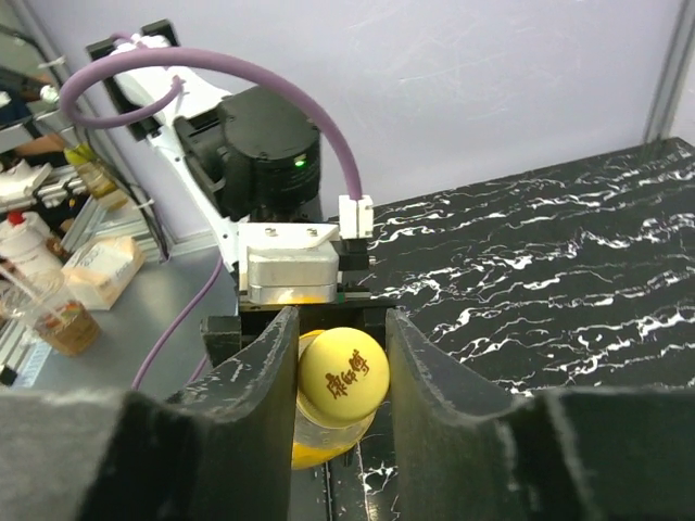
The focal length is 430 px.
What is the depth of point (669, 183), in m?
0.725
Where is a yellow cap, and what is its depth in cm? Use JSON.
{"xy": [343, 366], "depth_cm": 13.1}
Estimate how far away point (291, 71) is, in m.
0.715
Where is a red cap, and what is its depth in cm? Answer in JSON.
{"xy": [15, 217], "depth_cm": 74.6}
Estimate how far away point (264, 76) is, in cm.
18.1
